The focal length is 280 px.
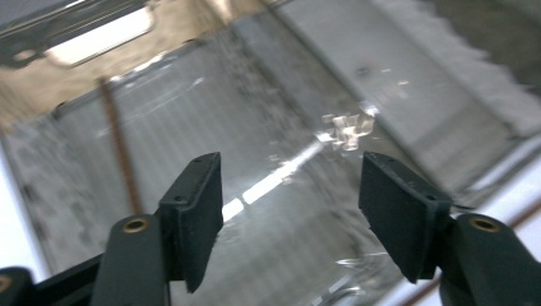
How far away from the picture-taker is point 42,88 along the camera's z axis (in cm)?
22.6

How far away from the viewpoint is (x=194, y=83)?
0.842 feet

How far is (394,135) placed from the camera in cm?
24.2

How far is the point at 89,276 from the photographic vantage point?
0.208 ft

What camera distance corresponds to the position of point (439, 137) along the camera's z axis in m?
0.243

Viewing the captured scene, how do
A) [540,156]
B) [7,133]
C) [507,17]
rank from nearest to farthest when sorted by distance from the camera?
[7,133], [507,17], [540,156]

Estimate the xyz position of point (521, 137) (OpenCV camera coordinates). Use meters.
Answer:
(0.224, -0.015, 0.246)

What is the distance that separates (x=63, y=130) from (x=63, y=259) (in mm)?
138

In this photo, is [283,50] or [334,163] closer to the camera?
[334,163]

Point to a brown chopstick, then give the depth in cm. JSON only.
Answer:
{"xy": [120, 153], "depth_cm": 22.9}

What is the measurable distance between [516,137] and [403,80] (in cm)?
10.9

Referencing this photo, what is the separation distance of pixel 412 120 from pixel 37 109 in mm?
318

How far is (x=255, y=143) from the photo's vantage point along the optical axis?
0.235 m

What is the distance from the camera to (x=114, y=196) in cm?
21.5

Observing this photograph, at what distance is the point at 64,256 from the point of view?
14.5cm

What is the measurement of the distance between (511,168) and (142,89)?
33.2 cm

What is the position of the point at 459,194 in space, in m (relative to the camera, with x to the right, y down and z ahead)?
(0.155, 0.034, 0.225)

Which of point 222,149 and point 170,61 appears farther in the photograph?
point 170,61
